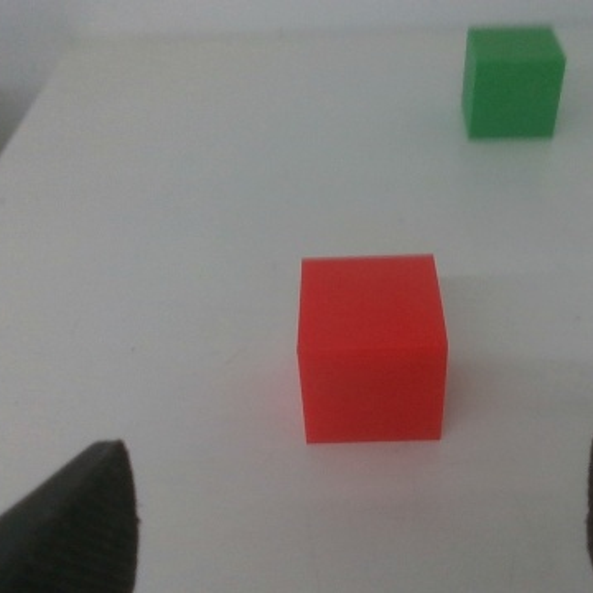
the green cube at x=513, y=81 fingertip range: 0.357 m.
